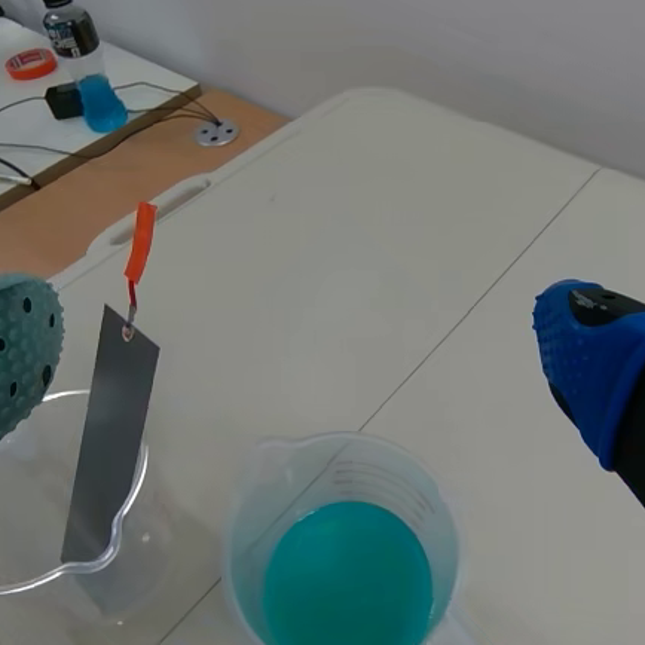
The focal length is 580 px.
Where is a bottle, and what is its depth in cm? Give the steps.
Pixel: (67, 21)
Edge pixels: (64, 66), (101, 49)
Size in pixels = √((101 − 64)² + (66 − 49)²) = 41 px
Real size ≈ 6.3 cm
Distance from the camera = focal length × real size ÷ size in pixels = 580 × 6.3 ÷ 41 = 89.1 cm
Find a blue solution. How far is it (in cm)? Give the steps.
Pixel: (103, 110)
Edge pixels: (83, 112), (116, 95)
Size in pixels = √((116 − 83)² + (112 − 95)²) = 37 px
Real size ≈ 6.1 cm
Distance from the camera = focal length × real size ÷ size in pixels = 580 × 6.1 ÷ 37 = 95.6 cm
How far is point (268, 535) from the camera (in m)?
0.272
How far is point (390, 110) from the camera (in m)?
0.578
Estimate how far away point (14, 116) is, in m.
1.025
